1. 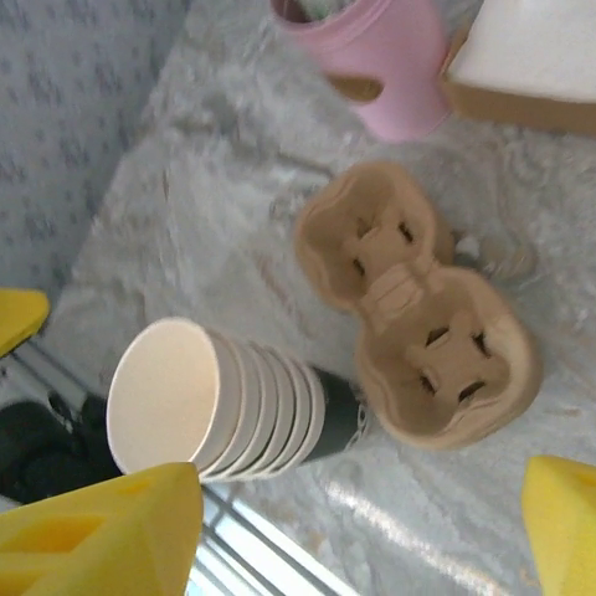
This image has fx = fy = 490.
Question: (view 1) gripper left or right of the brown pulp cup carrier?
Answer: Left

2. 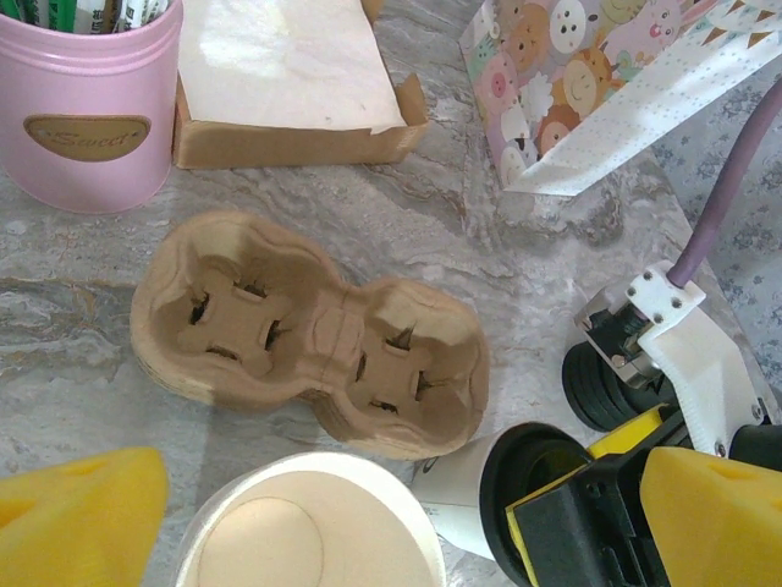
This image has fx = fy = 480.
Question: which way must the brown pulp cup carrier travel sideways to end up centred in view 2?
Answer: Right

